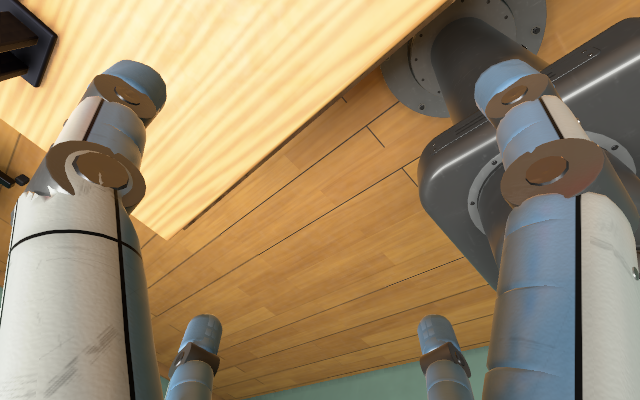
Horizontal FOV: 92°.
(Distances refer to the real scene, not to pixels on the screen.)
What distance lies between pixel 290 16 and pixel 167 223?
45.9cm

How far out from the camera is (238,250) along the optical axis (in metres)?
1.85

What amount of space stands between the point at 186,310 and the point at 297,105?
242.1cm

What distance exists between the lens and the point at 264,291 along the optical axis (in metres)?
2.05

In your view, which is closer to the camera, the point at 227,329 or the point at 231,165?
the point at 231,165

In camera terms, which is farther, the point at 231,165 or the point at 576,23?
the point at 576,23

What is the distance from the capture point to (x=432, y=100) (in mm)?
1088

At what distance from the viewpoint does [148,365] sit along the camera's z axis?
46 millimetres

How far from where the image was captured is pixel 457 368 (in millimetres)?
134

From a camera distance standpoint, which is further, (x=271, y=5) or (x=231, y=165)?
(x=231, y=165)

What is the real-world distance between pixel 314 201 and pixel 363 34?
3.864 feet

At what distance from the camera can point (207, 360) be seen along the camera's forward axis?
143 millimetres

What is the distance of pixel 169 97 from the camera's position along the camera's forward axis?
456 mm

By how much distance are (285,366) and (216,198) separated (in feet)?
8.28

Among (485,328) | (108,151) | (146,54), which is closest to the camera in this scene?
(108,151)

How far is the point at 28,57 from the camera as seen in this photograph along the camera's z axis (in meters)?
0.45

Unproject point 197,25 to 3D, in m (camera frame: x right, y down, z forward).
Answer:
(-0.152, -0.217, 0.388)

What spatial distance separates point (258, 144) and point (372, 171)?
939mm

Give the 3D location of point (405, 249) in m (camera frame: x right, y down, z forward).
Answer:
(0.436, 0.252, 1.589)

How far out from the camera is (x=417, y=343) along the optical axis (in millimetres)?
2066

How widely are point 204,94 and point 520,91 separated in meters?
0.44

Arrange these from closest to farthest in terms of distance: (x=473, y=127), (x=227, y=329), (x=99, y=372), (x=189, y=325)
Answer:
(x=99, y=372)
(x=189, y=325)
(x=473, y=127)
(x=227, y=329)

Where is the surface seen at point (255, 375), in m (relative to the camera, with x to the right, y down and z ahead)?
(-0.595, 1.619, 2.876)
